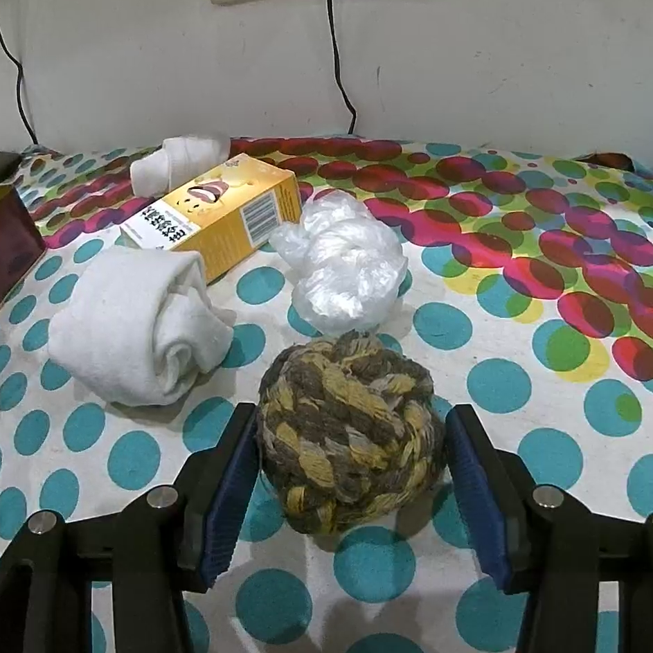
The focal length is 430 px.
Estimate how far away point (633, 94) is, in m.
0.214
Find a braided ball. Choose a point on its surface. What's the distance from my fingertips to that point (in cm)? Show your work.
Where the fingertips would meet: at (357, 423), depth ≈ 12.9 cm
Braided ball: at (349, 424), depth ≈ 9.7 cm
Ahead = object depth - fingertip depth = 9.7 - 12.9 = -3.2 cm
Right of the fingertips ≈ -0.2 cm
Down from the fingertips ≈ -0.9 cm
Straight-line distance = √(ahead² + right² + down²) = √((-3.2)² + (-0.2)² + (-0.9)²) = 3.3 cm
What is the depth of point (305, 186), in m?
0.253
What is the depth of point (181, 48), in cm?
27.4
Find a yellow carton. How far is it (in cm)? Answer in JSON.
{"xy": [226, 212], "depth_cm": 19.2}
